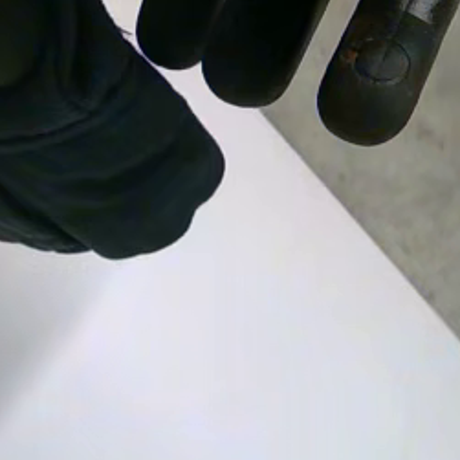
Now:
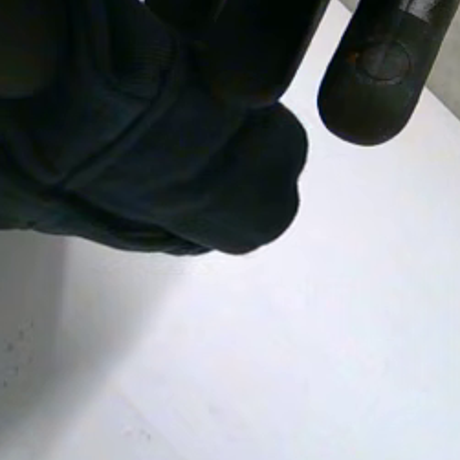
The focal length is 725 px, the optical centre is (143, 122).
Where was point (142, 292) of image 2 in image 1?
out of view
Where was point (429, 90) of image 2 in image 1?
[295, 151]
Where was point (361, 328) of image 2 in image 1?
[187, 412]
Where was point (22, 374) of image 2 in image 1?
out of view
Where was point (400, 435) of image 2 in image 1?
out of view
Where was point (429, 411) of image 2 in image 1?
out of view
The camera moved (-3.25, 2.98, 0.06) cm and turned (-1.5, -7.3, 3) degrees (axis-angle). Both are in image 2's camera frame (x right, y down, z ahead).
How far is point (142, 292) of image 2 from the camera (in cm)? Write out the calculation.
In image 1: out of view, so can't triangulate
Depth by eye: about 27.5 cm
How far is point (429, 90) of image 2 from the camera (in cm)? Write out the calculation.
In image 1: (295, 151)
Lens distortion: small
Without the rotation = (295, 151) rotated by (1.5, 7.3, -3) degrees = (395, 122)
Parallax in x = 395 - 429 = -34 px
Pixels from centre = 395 - 143 = 252 px
Depth = (focal length * move right - pixels from centre * move ahead) / parallax = (725 * (-3.25) - 252 * 0.06) / (-34) = (-2356.25 - 15.12) / (-34) = -2371.37 / (-34) = 69.7 cm
